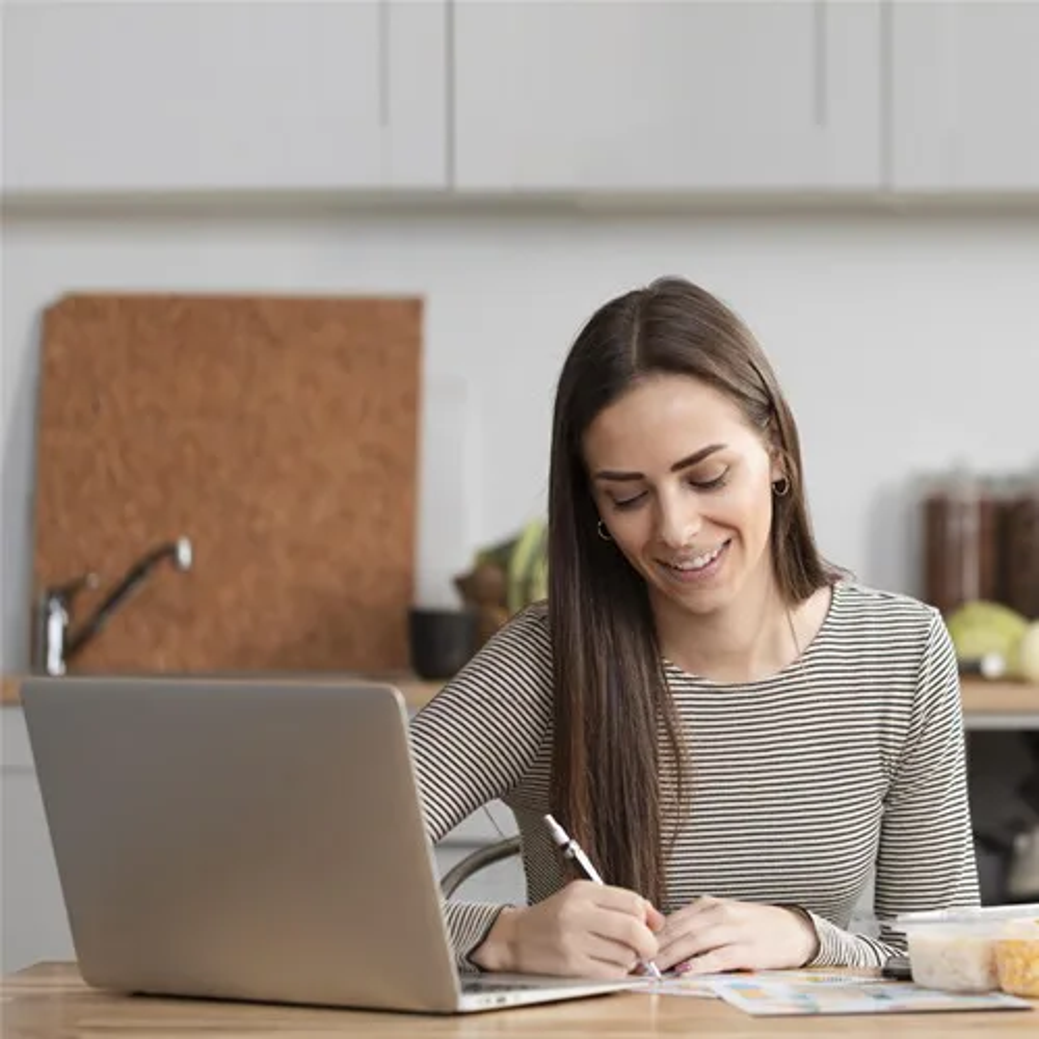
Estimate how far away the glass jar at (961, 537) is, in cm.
368.0
